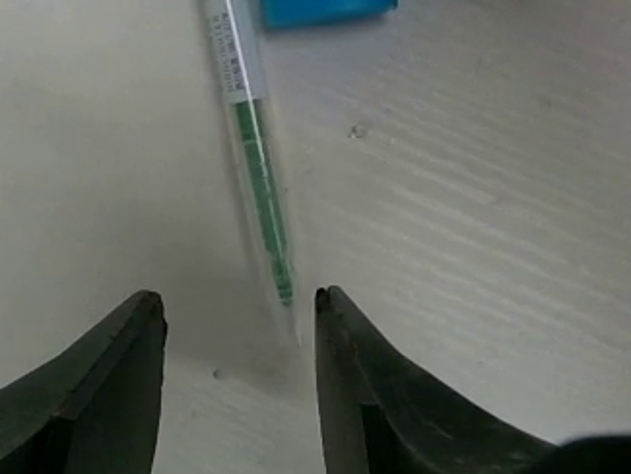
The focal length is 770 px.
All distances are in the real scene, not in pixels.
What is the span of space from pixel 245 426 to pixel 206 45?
0.09 metres

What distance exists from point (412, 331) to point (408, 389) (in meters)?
0.08

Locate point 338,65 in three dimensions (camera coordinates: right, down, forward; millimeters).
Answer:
(5, -36, 161)

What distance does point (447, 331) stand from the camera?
171mm

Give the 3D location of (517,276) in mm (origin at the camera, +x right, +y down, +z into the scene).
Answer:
(43, 8, 168)

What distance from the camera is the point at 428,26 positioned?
159 mm

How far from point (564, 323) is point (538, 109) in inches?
1.82

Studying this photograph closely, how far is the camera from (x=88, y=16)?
6.38 inches

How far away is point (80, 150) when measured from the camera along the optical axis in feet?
0.55

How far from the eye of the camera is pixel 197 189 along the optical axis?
168mm

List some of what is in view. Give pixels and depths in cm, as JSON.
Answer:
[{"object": "slim green pen", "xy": [232, 67], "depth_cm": 15.9}]

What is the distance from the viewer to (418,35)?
0.16 metres

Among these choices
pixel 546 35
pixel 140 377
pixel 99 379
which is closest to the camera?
pixel 99 379

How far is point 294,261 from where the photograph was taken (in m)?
0.17

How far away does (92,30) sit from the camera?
6.40 inches

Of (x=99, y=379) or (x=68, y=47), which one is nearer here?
(x=99, y=379)

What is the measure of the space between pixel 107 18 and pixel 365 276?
0.08 metres
